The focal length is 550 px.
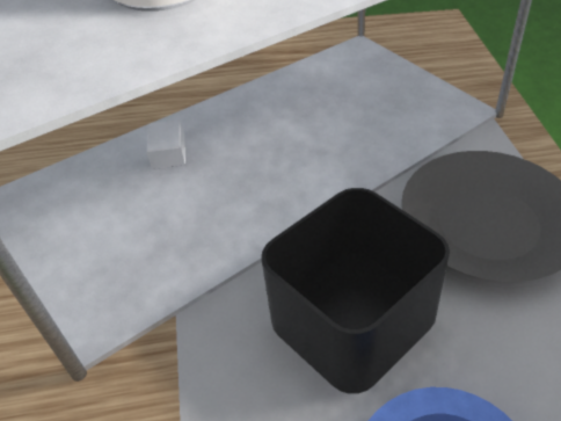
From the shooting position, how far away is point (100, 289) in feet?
1.469

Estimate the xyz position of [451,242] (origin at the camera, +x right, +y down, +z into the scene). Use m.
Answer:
(0.143, 0.027, 0.449)

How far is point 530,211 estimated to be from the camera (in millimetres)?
467

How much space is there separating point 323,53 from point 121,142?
26.3 cm

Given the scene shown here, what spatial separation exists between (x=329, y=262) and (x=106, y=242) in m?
0.186

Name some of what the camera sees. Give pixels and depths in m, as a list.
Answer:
- plate [497,215]: 0.467 m
- bin [354,287]: 0.429 m

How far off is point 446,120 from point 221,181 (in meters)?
0.242

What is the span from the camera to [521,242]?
443mm

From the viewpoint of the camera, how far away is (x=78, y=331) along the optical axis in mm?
423

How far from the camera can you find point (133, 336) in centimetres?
41.5

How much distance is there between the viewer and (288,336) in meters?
0.393

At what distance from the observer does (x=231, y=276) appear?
0.445 meters

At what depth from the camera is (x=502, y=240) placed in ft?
1.465

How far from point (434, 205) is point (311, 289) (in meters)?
0.137

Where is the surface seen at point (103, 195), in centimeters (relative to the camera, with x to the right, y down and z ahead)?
(-15.6, -1.4, 52.3)
